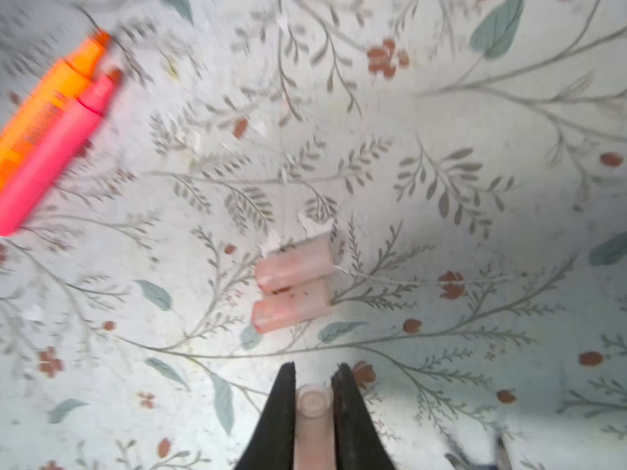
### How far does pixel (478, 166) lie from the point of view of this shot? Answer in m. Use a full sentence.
Looking through the camera, pixel (478, 166) is about 0.117m away.

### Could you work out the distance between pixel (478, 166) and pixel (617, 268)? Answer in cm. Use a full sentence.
The distance separating pixel (478, 166) and pixel (617, 268) is roughly 6.7cm.

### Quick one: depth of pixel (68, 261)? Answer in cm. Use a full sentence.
The range from the camera to pixel (68, 261) is 16.1cm.

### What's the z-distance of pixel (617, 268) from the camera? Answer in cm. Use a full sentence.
Along the camera's viewing axis, pixel (617, 268) is 10.7cm out.

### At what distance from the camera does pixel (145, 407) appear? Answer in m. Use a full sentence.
Pixel (145, 407) lies at roughly 0.151m from the camera.

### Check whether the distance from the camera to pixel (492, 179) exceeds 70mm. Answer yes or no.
yes

